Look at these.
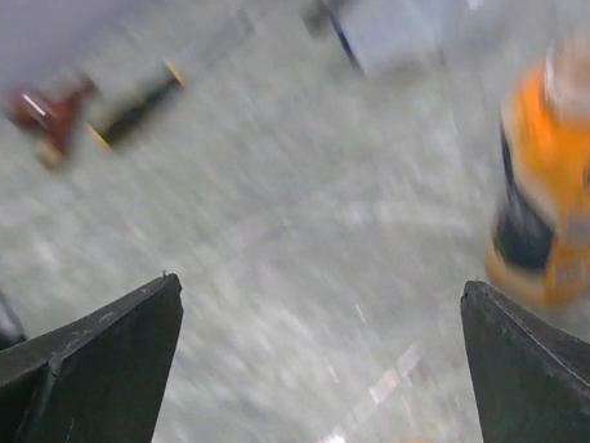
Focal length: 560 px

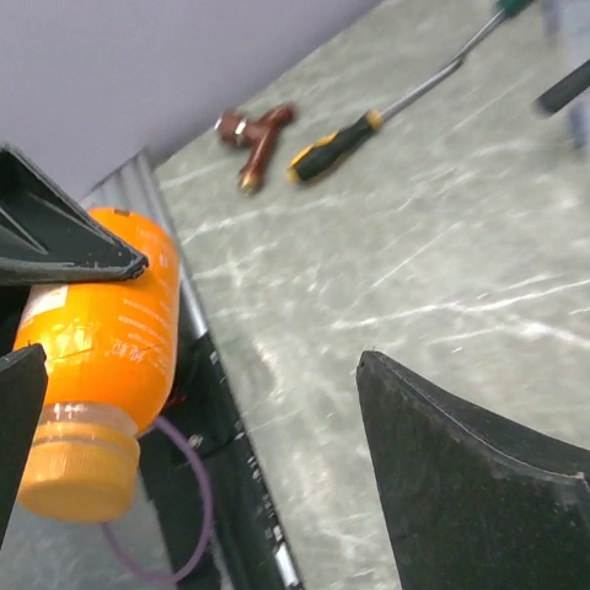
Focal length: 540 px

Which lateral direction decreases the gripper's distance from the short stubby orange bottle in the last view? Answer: left
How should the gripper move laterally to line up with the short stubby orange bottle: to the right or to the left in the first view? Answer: right
